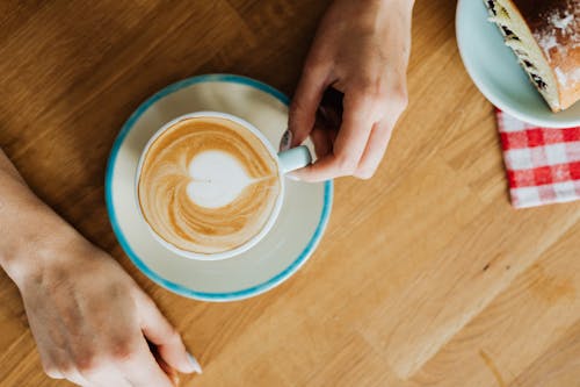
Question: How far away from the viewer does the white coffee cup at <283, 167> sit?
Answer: Roughly 62.3 cm

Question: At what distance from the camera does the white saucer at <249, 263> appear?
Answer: Roughly 66.5 cm

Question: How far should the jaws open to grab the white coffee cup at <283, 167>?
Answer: Roughly 9.2 cm

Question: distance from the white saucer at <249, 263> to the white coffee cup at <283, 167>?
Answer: Roughly 8.1 cm

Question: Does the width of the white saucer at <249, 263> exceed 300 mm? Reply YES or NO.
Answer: NO

